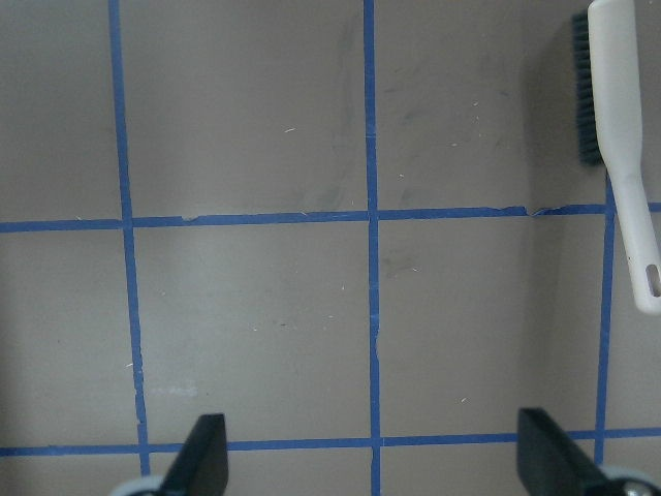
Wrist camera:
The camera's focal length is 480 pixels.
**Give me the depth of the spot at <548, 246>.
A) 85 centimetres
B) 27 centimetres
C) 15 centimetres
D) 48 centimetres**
D) 48 centimetres

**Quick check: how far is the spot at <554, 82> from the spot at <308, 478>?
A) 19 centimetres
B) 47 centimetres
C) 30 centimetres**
B) 47 centimetres

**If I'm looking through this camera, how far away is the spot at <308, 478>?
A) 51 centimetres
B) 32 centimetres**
A) 51 centimetres

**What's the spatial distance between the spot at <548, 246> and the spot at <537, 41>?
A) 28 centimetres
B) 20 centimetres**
B) 20 centimetres

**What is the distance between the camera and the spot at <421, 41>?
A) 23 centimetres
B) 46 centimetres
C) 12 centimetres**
B) 46 centimetres

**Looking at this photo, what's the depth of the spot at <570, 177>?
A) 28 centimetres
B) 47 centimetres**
B) 47 centimetres

